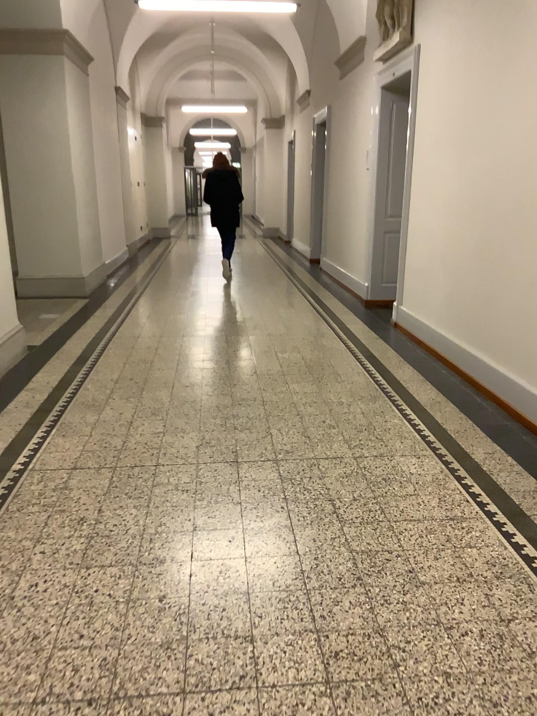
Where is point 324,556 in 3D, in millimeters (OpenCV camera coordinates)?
(211, 762, 2182)

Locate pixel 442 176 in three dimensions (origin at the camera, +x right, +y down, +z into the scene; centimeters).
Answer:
(136, -135, 459)

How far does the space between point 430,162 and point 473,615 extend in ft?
12.2

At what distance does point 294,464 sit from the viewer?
2.90 m

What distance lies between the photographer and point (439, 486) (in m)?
2.68

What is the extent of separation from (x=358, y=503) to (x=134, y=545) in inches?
37.4

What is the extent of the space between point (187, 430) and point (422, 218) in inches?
109

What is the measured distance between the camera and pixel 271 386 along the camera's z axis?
157 inches

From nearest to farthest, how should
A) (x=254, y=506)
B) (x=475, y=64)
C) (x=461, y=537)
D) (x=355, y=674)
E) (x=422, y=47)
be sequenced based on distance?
(x=355, y=674) → (x=461, y=537) → (x=254, y=506) → (x=475, y=64) → (x=422, y=47)

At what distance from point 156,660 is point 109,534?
0.70 metres

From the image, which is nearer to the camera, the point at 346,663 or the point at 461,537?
the point at 346,663

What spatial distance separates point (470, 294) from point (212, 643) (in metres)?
3.15

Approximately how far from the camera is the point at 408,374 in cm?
419

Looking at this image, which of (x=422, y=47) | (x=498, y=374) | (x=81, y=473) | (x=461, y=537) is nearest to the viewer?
(x=461, y=537)

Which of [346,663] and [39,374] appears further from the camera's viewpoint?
[39,374]

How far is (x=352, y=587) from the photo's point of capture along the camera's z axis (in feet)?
6.61

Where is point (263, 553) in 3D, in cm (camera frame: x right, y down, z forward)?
(-2, 76, 220)

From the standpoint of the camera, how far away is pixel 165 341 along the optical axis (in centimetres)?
498

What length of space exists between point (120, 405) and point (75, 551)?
1478 millimetres

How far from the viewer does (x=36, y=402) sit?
3.66 metres

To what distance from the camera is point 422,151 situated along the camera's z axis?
4.74 m

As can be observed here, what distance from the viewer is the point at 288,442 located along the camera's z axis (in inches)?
124

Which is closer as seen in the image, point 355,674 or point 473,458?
point 355,674
